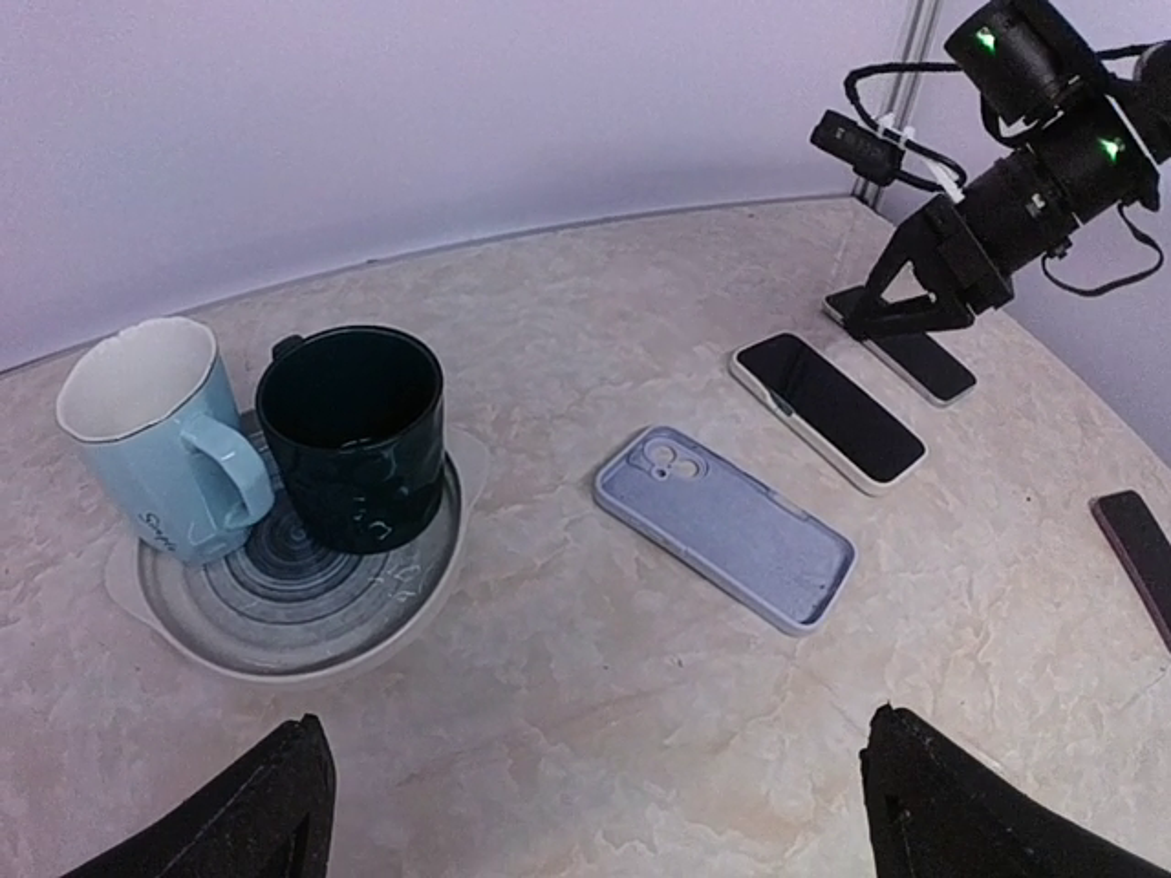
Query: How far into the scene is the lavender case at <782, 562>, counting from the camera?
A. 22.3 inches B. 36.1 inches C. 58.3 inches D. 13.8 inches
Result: D
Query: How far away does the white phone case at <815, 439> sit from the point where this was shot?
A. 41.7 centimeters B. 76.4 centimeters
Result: A
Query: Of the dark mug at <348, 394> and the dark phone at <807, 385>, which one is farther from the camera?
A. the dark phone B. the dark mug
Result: A
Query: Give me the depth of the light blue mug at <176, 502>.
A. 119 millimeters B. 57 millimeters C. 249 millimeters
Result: C
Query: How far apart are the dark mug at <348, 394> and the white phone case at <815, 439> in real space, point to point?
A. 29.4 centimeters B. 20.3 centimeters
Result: A
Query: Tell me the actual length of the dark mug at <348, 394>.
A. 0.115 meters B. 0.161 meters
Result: A
